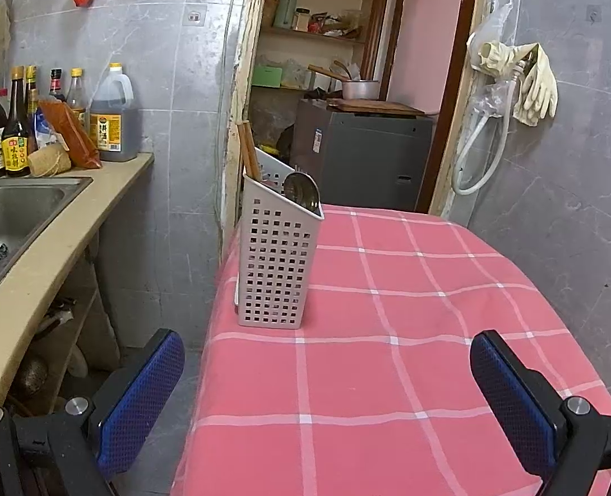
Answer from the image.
Which of the point at x=347, y=103 and the utensil basket near x=277, y=262 is at the front, depth-wise? -> the utensil basket near x=277, y=262
I'd like to know the distance between the point at x=445, y=400 and the point at x=431, y=55. -> ~158.5 centimeters
Please determine how far apart the utensil basket near x=277, y=262 and the pink checked cloth near x=389, y=348 are. -> ~15.1 centimeters
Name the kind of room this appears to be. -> It appears to be a kitchen with grey tiled walls.
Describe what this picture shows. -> A holder of utensils stands on a pink checked cloth between two gripper fingers, with a sink and bottles on the left and rubber gloves hanging on the right.
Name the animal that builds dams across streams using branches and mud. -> The beaver builds dams from branches and mud.
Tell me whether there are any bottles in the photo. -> Yes, there are bottles.
Estimate the distance between the camera and the pink checked cloth near x=389, y=348. -> ~35.2 centimeters
